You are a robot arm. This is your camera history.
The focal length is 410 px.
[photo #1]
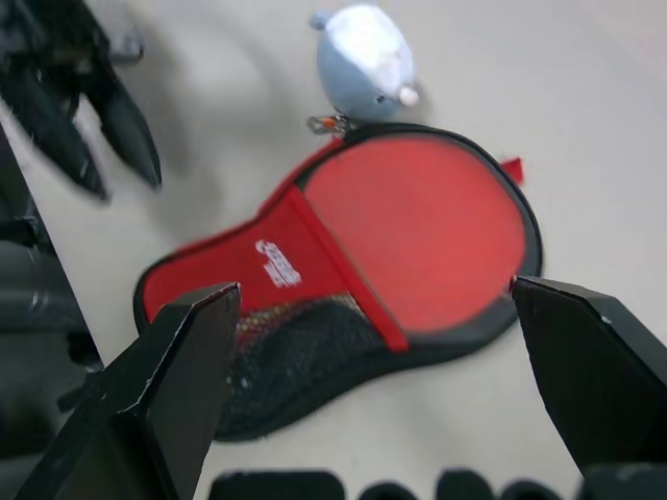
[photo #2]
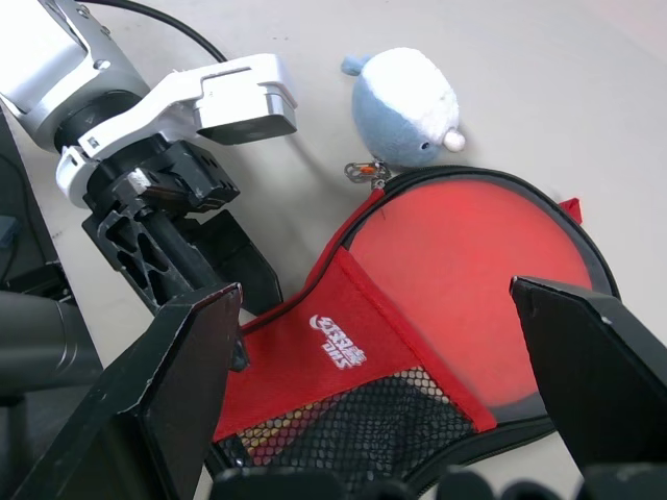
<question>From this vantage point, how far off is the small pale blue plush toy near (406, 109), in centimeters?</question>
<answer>The depth is 28 cm.</answer>
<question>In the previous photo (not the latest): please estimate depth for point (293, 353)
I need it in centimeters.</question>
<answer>About 25 cm from the camera.</answer>
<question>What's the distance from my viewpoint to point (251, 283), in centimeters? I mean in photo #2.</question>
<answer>Around 23 cm.</answer>
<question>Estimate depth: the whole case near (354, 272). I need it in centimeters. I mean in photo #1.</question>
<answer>I'd say 27 cm.</answer>
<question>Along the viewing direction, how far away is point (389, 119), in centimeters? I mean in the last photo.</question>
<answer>28 cm from the camera.</answer>
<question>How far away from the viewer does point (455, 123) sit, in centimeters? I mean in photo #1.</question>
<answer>35 cm from the camera.</answer>
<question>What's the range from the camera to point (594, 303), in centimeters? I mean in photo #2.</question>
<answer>I'd estimate 7 cm.</answer>
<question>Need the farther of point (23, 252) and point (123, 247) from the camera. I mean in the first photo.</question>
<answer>Looks like point (23, 252).</answer>
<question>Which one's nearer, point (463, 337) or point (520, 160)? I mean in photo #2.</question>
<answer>Point (463, 337) is closer.</answer>
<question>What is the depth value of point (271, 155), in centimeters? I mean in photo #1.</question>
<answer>Somewhere near 31 cm.</answer>
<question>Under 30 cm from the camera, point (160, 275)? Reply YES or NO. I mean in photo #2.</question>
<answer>YES</answer>
